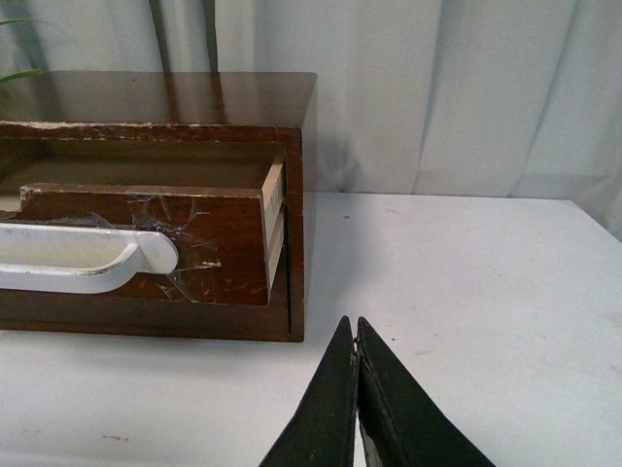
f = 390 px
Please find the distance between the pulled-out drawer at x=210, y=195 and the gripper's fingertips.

About 13.0cm.

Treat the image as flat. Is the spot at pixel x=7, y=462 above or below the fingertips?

Below.

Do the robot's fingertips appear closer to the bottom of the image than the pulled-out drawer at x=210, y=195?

Yes.

